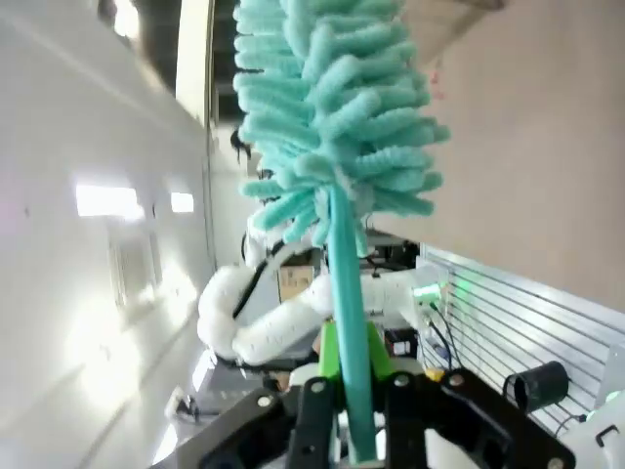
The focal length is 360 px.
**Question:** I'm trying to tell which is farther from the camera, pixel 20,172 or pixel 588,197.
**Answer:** Pixel 20,172

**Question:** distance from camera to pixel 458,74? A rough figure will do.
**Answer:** Approx. 21 inches

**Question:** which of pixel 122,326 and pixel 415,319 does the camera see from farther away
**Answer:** Pixel 122,326

